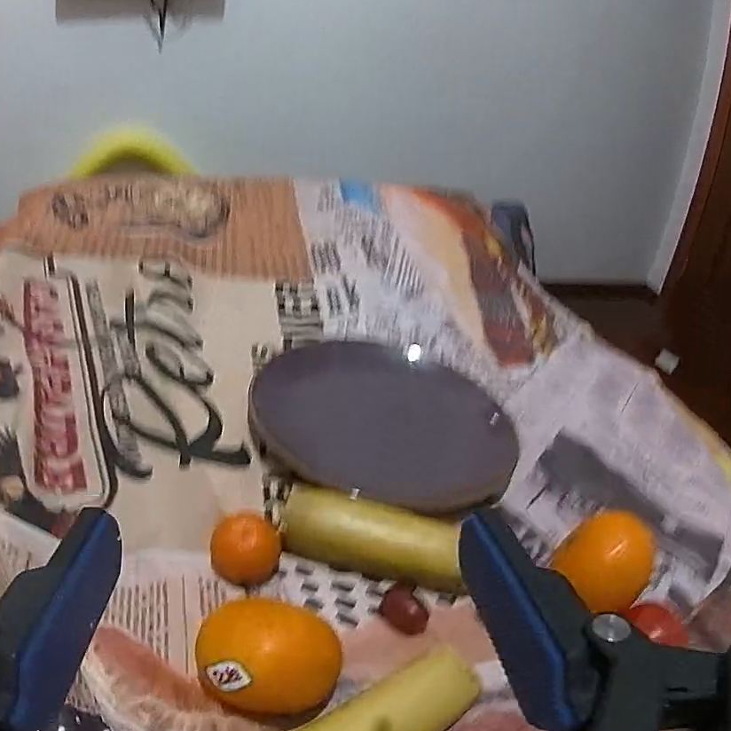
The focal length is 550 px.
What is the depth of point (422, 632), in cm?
25.0
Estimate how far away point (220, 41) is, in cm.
115.7
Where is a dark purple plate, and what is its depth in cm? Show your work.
Pixel: (352, 414)
Opposite edges: (251, 385), (516, 462)
Size in the image = √((516 - 251)² + (462 - 385)²) = 276 px
Actual size ≈ 19.1 cm
Depth = focal length · actual size / size in the image = 550 · 19.1 / 276 = 38.1 cm
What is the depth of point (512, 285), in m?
0.599
